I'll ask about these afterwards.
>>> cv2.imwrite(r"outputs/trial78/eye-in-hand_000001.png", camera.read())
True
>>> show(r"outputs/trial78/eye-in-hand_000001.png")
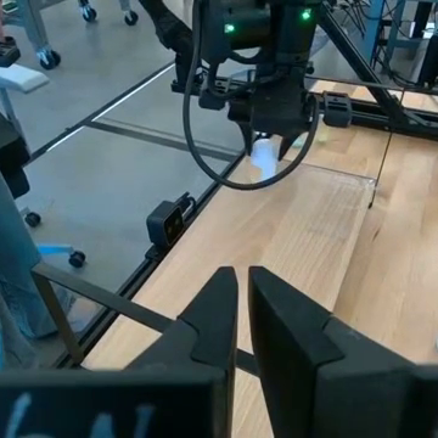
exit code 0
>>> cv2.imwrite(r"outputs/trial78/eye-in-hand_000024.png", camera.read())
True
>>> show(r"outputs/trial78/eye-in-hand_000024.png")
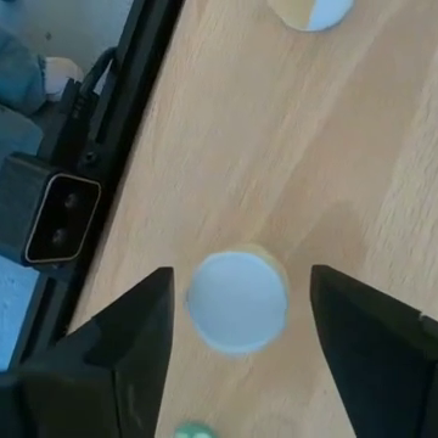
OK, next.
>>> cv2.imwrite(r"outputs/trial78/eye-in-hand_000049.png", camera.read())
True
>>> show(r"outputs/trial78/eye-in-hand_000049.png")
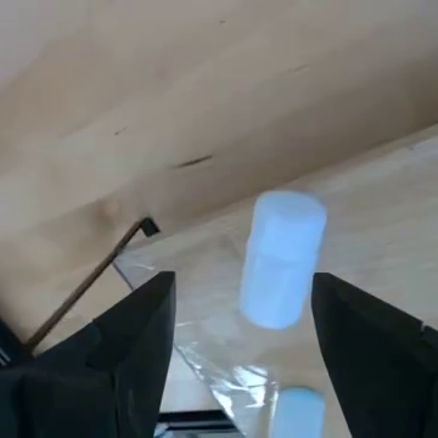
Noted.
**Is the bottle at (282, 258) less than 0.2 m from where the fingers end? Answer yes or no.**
yes

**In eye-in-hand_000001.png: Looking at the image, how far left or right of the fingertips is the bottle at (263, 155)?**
0.061 m right

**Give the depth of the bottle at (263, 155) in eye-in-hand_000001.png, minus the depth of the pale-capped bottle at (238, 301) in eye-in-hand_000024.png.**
0.429 m

